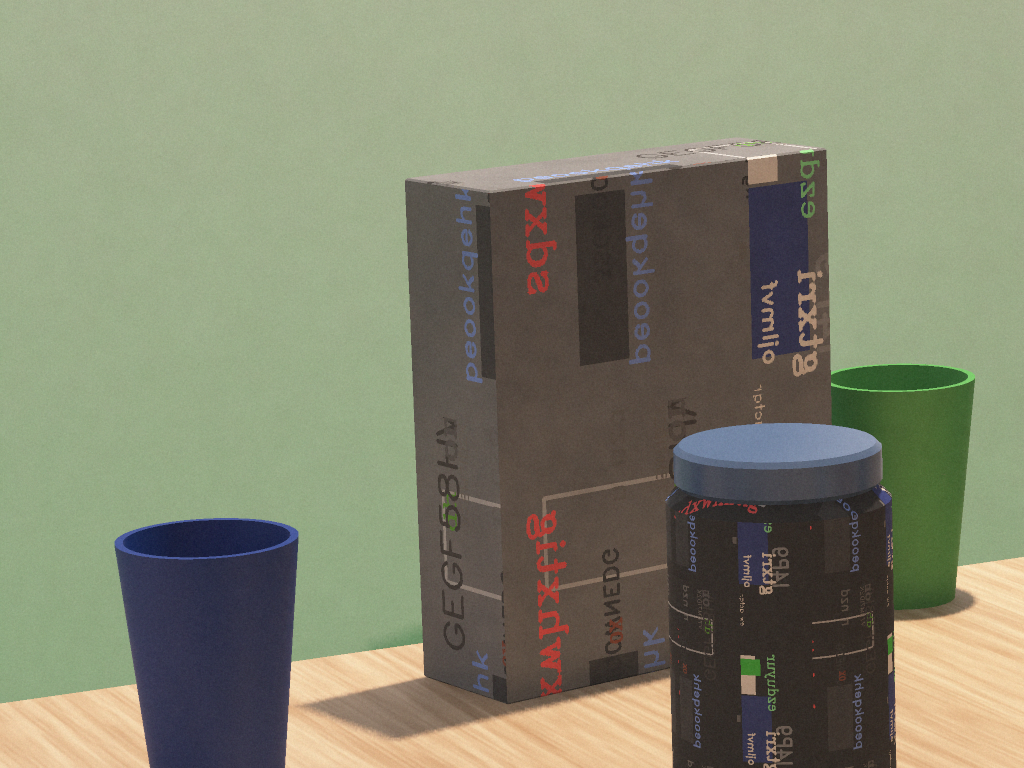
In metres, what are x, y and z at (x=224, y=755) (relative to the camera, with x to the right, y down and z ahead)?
(-0.102, 0.131, 1.356)

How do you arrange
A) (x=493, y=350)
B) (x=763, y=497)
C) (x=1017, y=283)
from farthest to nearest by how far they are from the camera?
1. (x=1017, y=283)
2. (x=493, y=350)
3. (x=763, y=497)

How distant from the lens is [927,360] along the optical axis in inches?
163.77

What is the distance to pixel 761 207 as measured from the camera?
154.2 cm

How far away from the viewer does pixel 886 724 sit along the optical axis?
1342 mm

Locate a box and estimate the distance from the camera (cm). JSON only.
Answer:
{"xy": [594, 386], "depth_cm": 150.4}

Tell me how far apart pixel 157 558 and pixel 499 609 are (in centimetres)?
19.8

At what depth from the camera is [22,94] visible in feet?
13.491

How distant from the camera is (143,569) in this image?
1343 millimetres

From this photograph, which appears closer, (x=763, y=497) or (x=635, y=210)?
(x=763, y=497)

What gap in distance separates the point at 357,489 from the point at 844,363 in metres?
0.547

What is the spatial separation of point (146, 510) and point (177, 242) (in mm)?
298

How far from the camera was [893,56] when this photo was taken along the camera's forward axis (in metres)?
4.100

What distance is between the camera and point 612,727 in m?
1.463

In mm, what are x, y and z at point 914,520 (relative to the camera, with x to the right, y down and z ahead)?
(170, 58, 1617)

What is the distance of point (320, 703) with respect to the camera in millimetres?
1511

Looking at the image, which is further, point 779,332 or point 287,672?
point 779,332

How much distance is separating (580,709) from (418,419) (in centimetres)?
13.3
